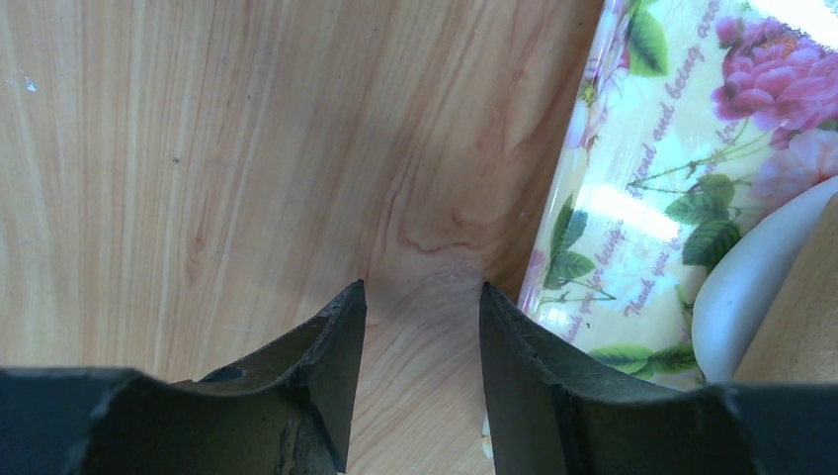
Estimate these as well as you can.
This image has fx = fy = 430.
> Splitting the image down the middle, would the right piece hold less or more of the wooden rolling pin than the left piece?
More
> To get closer to the wooden rolling pin, which way should the gripper slide sideways in the camera's view, left or right?
Right
